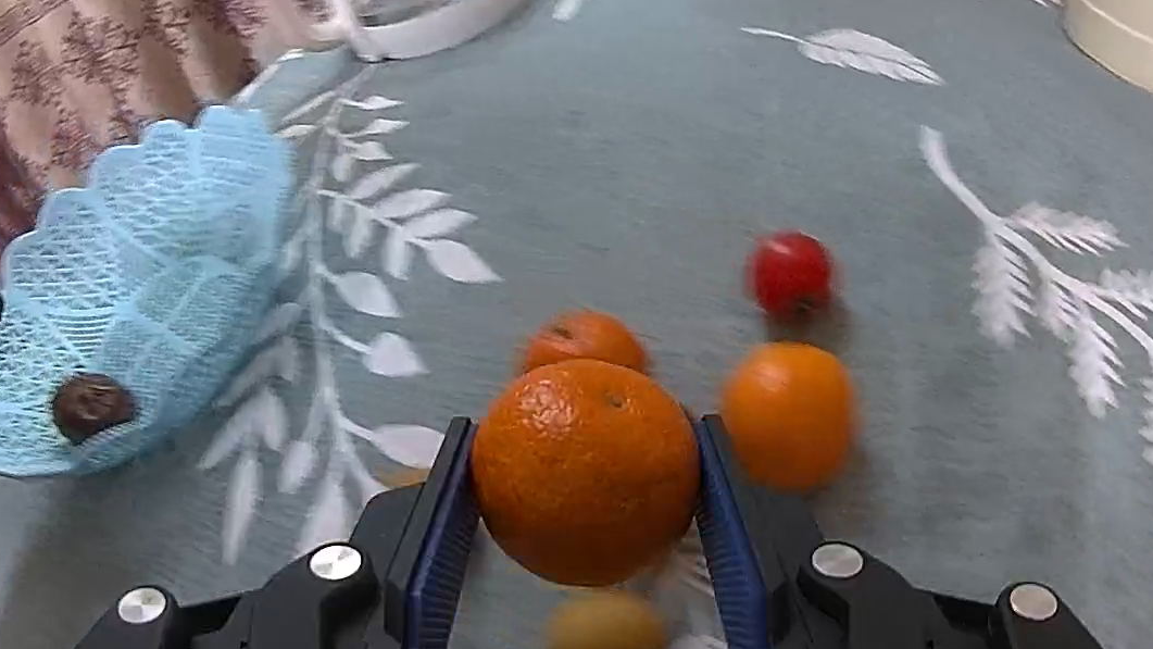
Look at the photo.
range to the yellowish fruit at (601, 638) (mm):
140
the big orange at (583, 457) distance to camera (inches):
3.8
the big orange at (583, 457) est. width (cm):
3.6
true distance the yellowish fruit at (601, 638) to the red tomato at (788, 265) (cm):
12.5
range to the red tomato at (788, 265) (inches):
8.1
